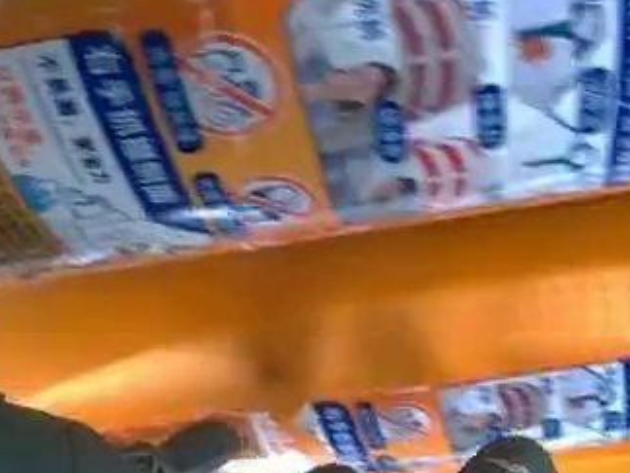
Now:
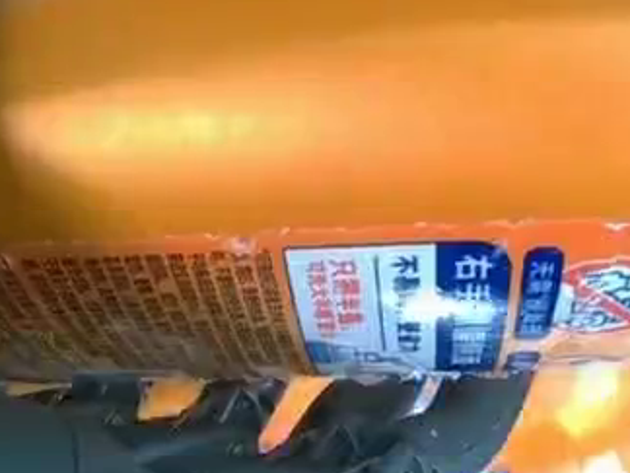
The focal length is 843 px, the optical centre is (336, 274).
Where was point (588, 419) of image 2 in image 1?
out of view
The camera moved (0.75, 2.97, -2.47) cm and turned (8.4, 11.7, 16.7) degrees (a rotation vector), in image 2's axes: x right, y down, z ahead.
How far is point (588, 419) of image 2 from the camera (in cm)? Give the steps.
Match in image 1: out of view, so can't triangulate
Depth by eye ≈ 31.2 cm
